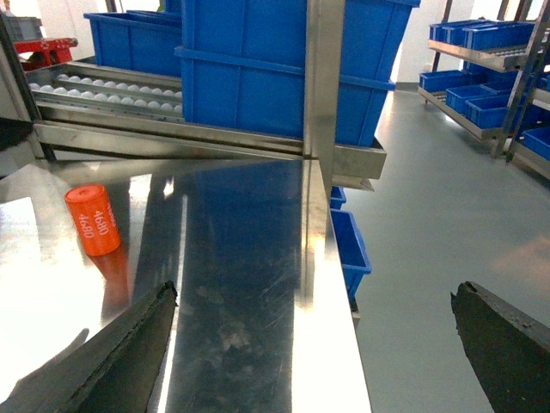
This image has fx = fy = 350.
Is distance camera to the spot at pixel (119, 382) smaller than 20 cm?
Yes
Tell me the distance from the viewpoint to the spot at pixel (222, 89).
The depth is 78.3 cm.
I'm wondering how far the spot at pixel (51, 294) is from the spot at pixel (222, 89).
~55.5 cm
If I'm looking through this camera, how far away is the spot at pixel (245, 350)?
Maybe 33.3 cm.
